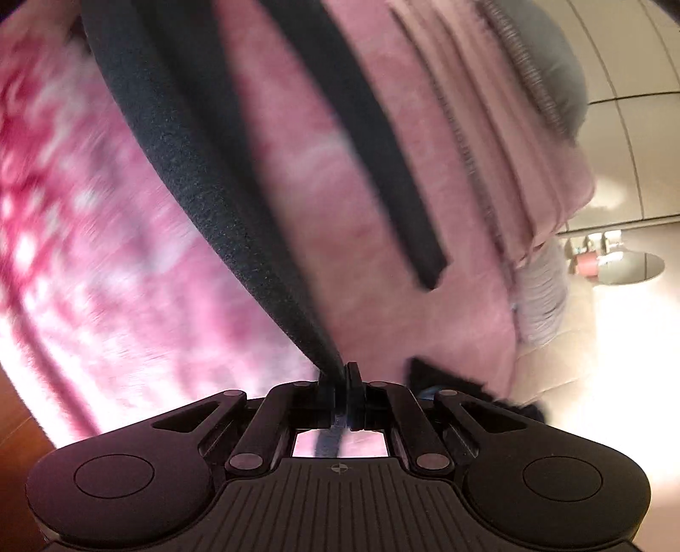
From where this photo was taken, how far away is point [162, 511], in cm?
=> approximately 3.7 centimeters
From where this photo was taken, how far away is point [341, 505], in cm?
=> approximately 4.5 centimeters
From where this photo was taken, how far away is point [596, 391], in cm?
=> approximately 60.3 centimeters
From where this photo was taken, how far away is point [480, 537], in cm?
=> approximately 3.4 centimeters
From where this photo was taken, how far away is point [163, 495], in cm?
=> approximately 4.1 centimeters
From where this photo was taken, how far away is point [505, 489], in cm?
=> approximately 4.3 centimeters
